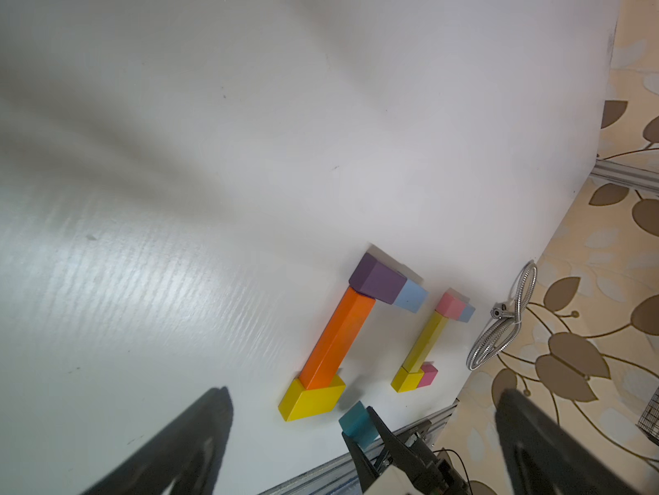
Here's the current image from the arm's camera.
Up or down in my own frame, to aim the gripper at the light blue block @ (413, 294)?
down
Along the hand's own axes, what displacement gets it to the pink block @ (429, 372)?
right by 10.5 centimetres, down by 28.4 centimetres, forward by 25.1 centimetres
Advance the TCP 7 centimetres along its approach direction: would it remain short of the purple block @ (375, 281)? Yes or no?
yes
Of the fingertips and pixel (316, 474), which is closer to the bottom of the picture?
pixel (316, 474)
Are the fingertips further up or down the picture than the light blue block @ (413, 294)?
down
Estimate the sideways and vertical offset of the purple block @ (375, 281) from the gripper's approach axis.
right by 0.9 centimetres, down by 4.2 centimetres
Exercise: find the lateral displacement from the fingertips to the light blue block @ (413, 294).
right by 5.1 centimetres
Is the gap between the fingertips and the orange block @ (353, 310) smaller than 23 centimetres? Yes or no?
yes
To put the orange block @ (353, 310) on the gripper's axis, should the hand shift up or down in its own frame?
down
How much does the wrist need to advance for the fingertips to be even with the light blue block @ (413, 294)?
17.7 centimetres
